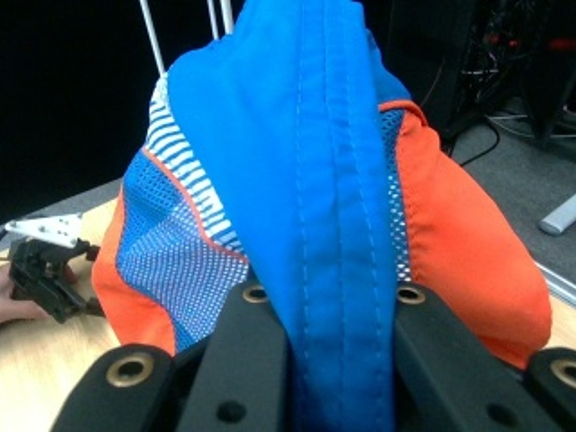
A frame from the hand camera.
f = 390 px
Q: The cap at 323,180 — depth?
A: 8.0 cm
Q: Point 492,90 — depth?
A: 185.2 cm
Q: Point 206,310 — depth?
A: 11.5 cm
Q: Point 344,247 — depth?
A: 7.5 cm
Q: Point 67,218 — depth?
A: 46.0 cm
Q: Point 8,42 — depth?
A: 107.4 cm
